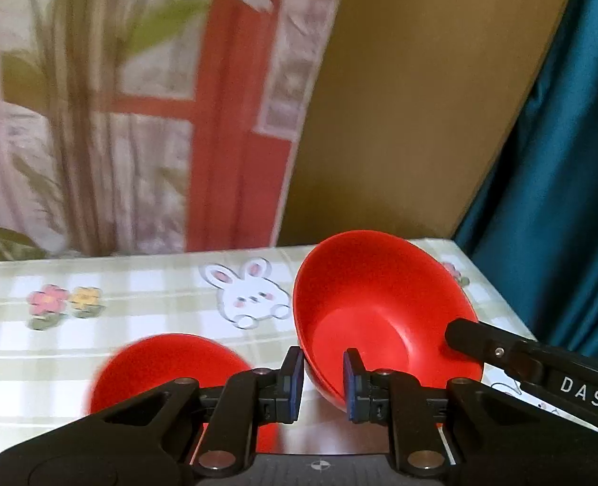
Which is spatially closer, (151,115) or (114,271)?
(151,115)

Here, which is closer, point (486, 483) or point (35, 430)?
point (486, 483)

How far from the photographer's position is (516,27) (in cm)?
33.7

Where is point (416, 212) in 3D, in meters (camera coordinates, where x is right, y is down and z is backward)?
(0.173, -0.047, -0.508)

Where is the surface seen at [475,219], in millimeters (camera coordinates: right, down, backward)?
(283, -42, -525)

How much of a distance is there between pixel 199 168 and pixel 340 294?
21.8 cm

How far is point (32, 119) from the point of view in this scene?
0.251 meters

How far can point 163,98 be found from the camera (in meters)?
0.292

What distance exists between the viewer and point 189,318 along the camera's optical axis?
0.299 m

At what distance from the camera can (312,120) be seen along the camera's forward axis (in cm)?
38.8

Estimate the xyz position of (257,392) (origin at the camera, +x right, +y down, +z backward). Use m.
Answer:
(-0.012, 0.042, -0.095)

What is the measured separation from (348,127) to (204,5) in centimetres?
22.4

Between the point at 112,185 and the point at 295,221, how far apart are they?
0.235 m

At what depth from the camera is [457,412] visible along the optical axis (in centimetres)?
7.6

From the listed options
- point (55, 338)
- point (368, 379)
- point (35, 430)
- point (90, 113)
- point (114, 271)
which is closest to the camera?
point (368, 379)

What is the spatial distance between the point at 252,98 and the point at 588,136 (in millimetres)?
428

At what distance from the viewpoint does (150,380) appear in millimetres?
214

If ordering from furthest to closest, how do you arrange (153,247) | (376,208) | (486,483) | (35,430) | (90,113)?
(376,208), (153,247), (90,113), (35,430), (486,483)

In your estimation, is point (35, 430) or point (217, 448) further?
point (35, 430)

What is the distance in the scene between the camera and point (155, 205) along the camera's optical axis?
36.0cm

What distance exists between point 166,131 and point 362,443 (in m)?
0.318

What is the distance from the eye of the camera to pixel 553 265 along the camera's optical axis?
0.426 meters

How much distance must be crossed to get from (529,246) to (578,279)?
96 millimetres
